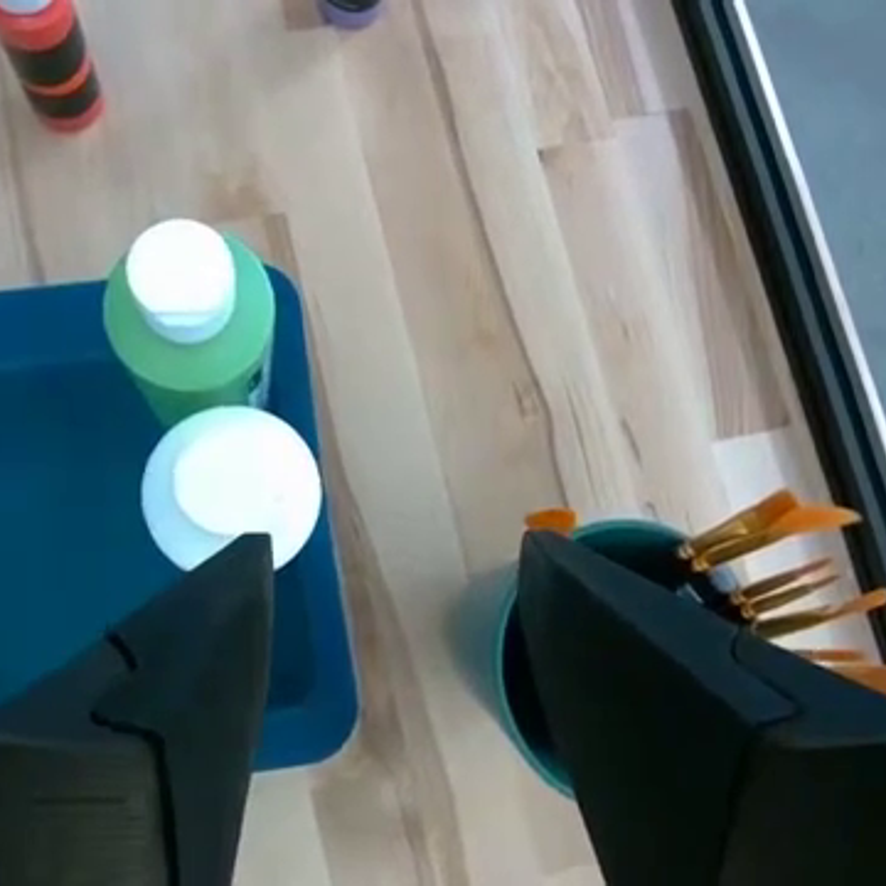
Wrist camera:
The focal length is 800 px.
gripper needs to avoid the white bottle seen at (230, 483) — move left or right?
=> right
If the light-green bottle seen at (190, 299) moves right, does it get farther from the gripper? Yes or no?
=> no
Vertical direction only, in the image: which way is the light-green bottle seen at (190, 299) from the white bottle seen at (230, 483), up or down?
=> up
